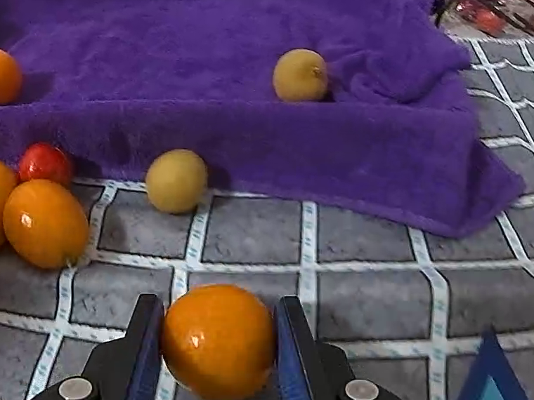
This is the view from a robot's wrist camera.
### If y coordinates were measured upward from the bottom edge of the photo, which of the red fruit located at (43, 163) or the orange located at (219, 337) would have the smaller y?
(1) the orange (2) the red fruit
1

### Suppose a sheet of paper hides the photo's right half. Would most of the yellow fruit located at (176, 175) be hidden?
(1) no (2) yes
1

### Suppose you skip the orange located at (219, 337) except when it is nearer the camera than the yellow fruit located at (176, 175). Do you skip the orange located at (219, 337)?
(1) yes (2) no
2

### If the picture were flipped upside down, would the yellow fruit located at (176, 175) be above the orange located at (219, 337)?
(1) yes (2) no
2

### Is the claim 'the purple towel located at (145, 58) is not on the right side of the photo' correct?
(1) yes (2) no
1

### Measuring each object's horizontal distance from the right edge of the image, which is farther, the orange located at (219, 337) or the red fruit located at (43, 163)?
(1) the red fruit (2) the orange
1

